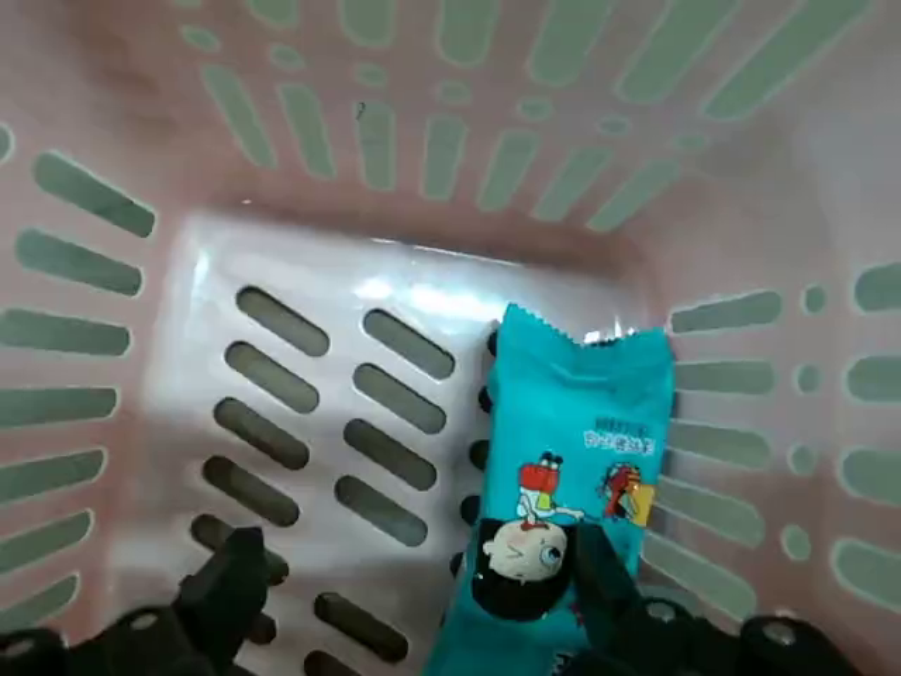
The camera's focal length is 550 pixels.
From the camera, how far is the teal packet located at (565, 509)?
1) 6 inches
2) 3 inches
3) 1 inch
1
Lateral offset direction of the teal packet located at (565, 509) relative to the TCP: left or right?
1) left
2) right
2
